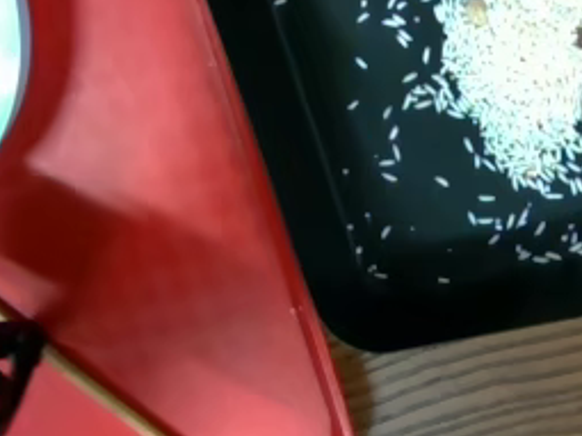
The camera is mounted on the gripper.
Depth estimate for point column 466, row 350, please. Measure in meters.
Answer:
0.328
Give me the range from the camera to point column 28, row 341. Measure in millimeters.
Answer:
383
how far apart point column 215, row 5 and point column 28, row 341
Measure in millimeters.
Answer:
202
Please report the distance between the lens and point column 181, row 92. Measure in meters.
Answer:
0.334
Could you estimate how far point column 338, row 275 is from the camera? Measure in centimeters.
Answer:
31.7
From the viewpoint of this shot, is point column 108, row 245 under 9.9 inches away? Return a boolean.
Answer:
False
